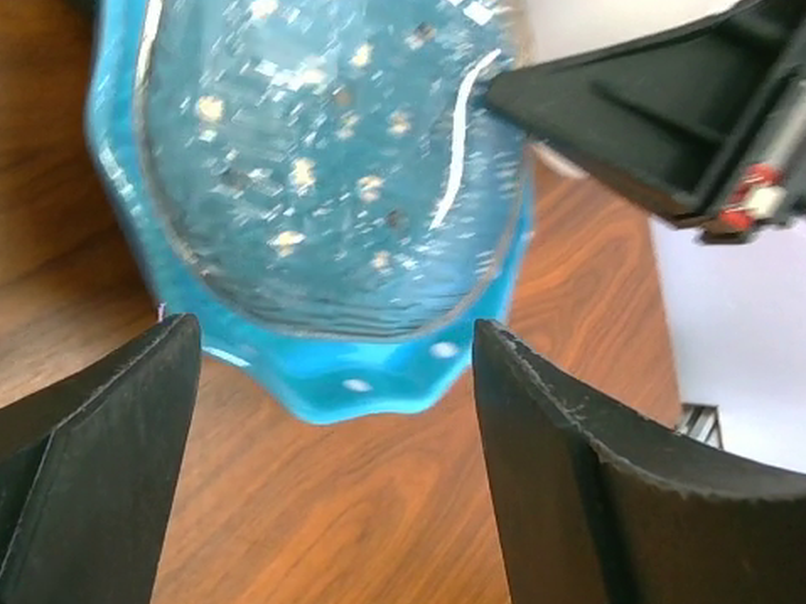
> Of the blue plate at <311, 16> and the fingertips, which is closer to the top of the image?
The blue plate at <311, 16> is nearer the top of the image than the fingertips.
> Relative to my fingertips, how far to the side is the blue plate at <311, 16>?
In the left-right direction, the blue plate at <311, 16> is displaced from the claw by 0.4 inches left.
